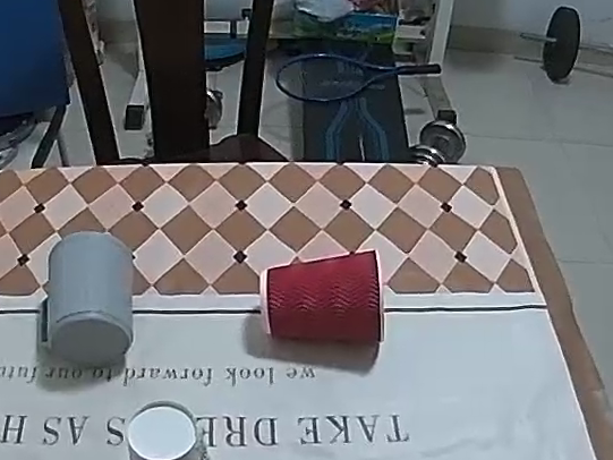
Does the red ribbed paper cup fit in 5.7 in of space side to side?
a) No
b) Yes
b
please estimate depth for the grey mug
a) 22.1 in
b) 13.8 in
a
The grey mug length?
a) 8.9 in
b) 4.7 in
b
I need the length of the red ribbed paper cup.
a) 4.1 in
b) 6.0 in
a
